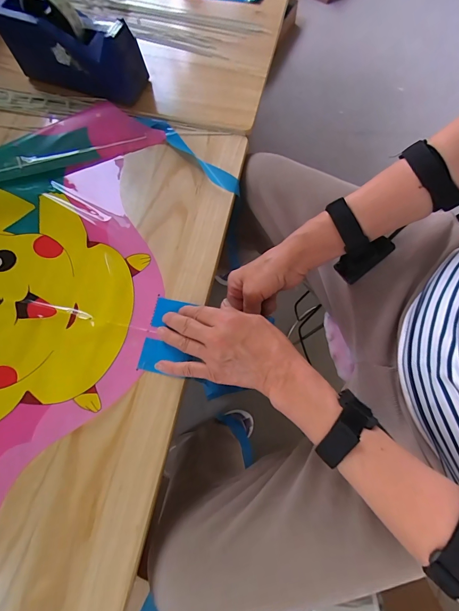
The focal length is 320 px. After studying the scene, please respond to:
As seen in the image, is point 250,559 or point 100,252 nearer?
point 250,559

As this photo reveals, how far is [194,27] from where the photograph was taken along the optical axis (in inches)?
21.03

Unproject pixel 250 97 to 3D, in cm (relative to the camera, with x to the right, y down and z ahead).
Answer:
(3.5, -34.0, 49.6)

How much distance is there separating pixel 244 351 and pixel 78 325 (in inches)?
8.97

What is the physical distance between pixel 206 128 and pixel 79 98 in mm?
216

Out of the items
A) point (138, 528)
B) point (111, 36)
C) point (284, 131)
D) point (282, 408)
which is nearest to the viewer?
point (282, 408)

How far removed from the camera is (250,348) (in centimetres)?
33.1

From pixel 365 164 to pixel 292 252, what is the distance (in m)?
1.020

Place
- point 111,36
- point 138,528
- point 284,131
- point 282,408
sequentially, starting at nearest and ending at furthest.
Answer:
point 282,408
point 138,528
point 111,36
point 284,131

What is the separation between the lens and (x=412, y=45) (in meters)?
1.154

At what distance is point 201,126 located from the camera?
492mm

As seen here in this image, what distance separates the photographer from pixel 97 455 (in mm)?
374

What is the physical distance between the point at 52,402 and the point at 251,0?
0.736 metres

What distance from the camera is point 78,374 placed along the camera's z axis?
399 mm

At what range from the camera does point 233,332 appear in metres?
0.335

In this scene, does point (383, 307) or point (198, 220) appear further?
point (198, 220)

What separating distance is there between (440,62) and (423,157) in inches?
49.80

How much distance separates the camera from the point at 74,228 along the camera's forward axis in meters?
0.450

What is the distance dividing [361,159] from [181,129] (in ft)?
2.992

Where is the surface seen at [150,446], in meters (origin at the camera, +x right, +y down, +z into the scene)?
(-0.093, 0.165, 0.382)

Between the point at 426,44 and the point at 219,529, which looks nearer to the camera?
the point at 219,529

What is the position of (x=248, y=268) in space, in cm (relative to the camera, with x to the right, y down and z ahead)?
(2.4, -4.7, 38.6)

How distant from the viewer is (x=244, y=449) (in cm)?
74.3
